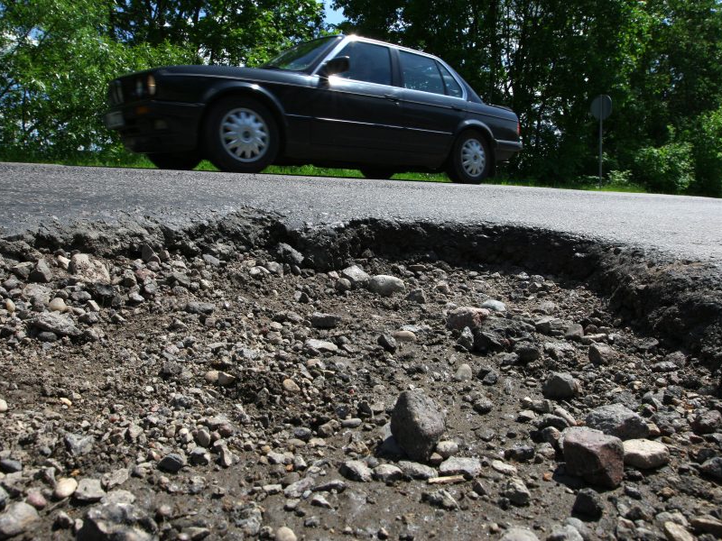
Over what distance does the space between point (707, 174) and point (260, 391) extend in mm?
24558

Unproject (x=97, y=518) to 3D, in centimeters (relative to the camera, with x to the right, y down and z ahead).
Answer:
(-55, 52, 128)

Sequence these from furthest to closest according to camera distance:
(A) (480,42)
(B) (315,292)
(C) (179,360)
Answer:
(A) (480,42) → (B) (315,292) → (C) (179,360)

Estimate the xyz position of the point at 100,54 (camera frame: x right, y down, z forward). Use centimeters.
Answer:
(-453, -376, 1062)

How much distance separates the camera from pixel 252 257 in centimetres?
291

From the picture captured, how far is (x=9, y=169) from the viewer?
462cm

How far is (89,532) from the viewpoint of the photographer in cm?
126

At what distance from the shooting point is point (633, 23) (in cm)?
2056

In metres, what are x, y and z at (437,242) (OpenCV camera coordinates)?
(0.42, -0.15, 3.37)

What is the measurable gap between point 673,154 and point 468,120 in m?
17.2

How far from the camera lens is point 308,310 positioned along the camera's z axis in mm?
2547

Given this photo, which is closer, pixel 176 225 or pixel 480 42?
pixel 176 225

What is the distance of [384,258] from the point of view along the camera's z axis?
3224 millimetres

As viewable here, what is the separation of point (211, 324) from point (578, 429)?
52.4 inches

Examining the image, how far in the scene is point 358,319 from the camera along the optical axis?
2.52 meters

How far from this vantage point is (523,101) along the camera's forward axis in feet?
69.8

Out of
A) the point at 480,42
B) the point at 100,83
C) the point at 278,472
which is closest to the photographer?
the point at 278,472

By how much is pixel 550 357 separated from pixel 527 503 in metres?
0.90

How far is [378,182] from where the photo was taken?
602 cm

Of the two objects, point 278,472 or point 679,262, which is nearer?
point 278,472

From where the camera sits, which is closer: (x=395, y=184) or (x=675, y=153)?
(x=395, y=184)

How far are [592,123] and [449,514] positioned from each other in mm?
23278

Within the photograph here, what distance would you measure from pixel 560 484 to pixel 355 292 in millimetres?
1426
